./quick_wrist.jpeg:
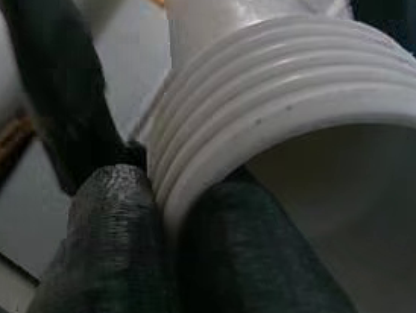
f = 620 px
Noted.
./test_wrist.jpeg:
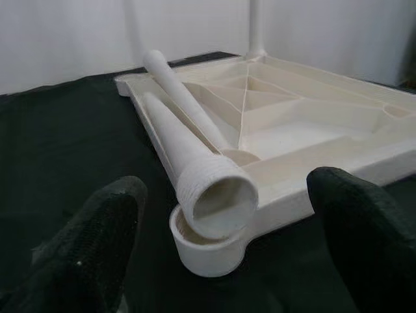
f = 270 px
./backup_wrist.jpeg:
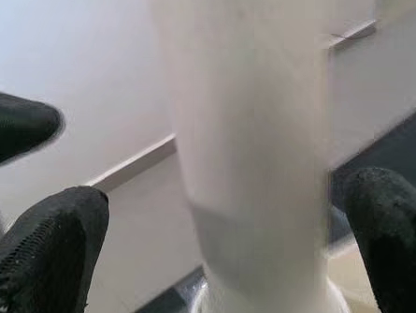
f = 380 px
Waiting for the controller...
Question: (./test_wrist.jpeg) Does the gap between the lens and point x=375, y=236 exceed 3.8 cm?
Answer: Yes

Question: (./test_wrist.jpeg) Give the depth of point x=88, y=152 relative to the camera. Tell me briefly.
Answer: Around 37.5 cm.

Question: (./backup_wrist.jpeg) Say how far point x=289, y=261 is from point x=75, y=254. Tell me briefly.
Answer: approx 5.5 cm

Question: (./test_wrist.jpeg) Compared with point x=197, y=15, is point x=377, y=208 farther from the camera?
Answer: No

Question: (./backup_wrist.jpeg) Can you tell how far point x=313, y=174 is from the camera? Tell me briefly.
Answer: Maybe 9.8 cm.

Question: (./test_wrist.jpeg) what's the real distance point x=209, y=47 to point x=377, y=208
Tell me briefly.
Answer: 90.8 cm

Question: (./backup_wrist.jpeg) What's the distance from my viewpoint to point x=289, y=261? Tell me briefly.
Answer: Around 10.2 cm.

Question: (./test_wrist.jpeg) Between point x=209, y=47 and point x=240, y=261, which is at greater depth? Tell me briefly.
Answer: Point x=209, y=47.

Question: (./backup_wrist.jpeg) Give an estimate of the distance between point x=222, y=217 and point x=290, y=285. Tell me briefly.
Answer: Around 2.8 cm.

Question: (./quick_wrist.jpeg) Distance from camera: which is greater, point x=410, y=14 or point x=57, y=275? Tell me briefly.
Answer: Point x=410, y=14 is further away.

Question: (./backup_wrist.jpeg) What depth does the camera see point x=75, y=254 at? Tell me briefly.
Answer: Looks like 7.9 cm.

